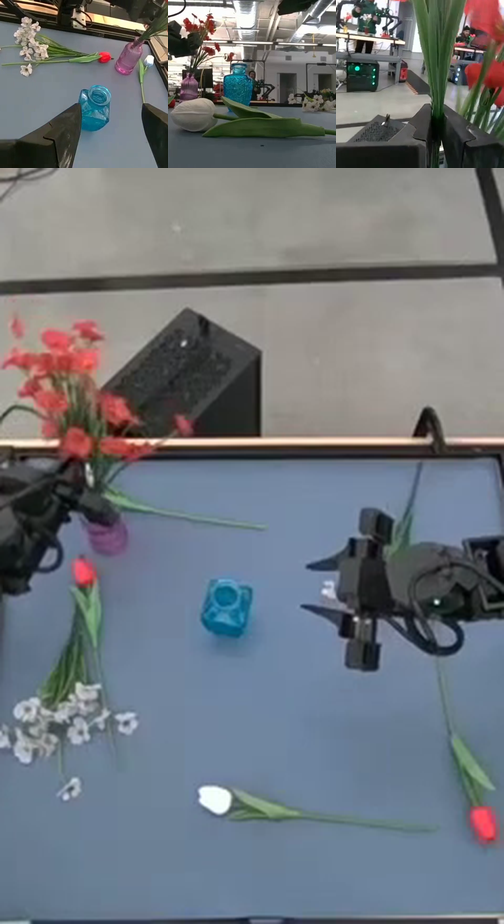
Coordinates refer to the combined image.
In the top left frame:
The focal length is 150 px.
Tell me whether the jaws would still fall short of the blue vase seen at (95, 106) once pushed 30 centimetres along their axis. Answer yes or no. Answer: no
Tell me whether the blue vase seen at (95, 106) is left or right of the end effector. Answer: left
